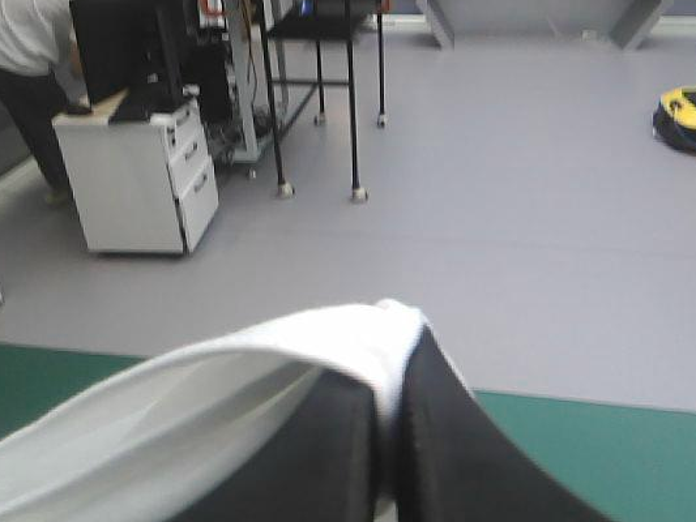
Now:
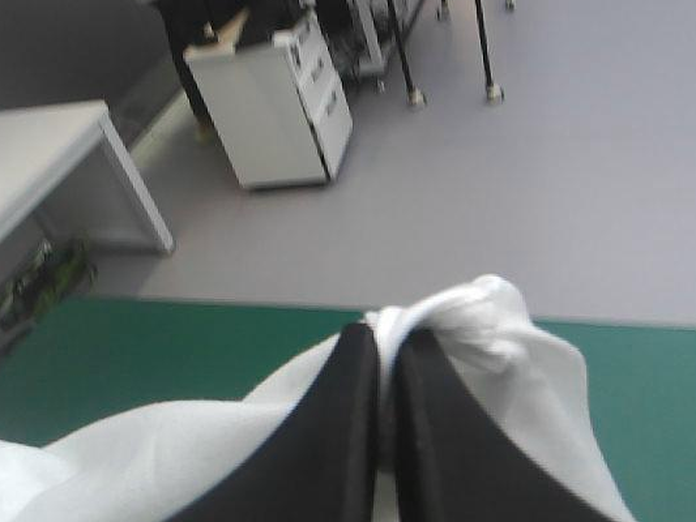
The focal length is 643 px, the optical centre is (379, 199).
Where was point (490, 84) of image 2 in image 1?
[356, 185]
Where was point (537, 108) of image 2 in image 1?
[395, 209]
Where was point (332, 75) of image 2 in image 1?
[205, 158]
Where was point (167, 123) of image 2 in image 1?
[13, 183]
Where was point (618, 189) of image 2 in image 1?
[458, 290]
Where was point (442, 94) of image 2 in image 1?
[309, 184]
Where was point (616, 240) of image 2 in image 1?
[453, 337]
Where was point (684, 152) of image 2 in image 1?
[516, 262]
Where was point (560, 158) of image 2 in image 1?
[411, 256]
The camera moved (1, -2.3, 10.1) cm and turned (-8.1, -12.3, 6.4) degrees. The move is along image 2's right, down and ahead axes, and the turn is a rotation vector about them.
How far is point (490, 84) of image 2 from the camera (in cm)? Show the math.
In image 1: (356, 185)
Lens distortion: small
With the camera's turn undone = (356, 185) rotated by (8.1, 12.3, -6.4) degrees = (489, 87)
Shift in y = 87 - 84 = 3 px, too small to triangulate
Depth by eye: about 281.5 cm
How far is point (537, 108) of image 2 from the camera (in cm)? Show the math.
In image 1: (395, 209)
Lens distortion: small
With the camera's turn undone = (395, 209) rotated by (8.1, 12.3, -6.4) degrees = (533, 107)
Shift in x = 533 - 537 = -4 px, too small to triangulate
Depth by eye: about 266.1 cm
